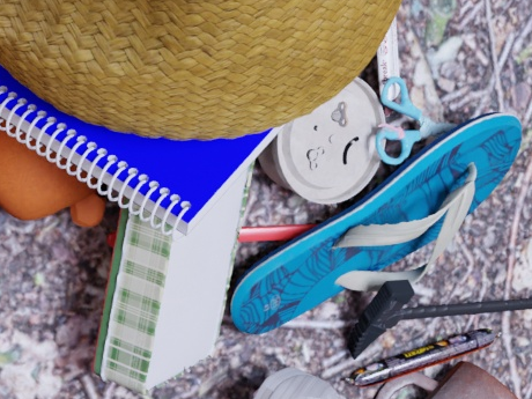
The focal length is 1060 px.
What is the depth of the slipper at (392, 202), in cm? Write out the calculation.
Opposite edges: (233, 327), (521, 129)
Physical span across the view: about 28.7 cm
Apparent span = sqrt((521 - 233)^2 + (327 - 129)^2) = 349 px
Distance from the camera = focal length * physical span / apparent span = 1060 * 28.7 / 349 = 87.2 cm
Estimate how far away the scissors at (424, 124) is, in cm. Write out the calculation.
Opposite edges: (383, 81), (425, 139)
Physical span across the view: about 5.9 cm
Apparent span = sqrt((425 - 383)^2 + (139 - 81)^2) = 72 px
Distance from the camera = focal length * physical span / apparent span = 1060 * 5.9 / 72 = 86.9 cm
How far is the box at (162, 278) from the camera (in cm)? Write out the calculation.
Opposite edges: (251, 164), (103, 379)
Physical span across the view: about 19.3 cm
Apparent span = sqrt((251 - 103)^2 + (379 - 164)^2) = 261 px
Distance from the camera = focal length * physical span / apparent span = 1060 * 19.3 / 261 = 78.4 cm
